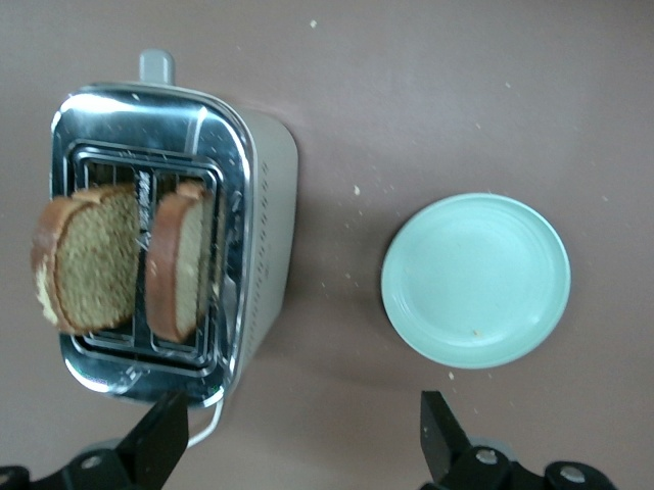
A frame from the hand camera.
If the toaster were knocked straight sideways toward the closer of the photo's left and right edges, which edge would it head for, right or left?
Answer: left
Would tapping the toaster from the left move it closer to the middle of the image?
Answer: yes
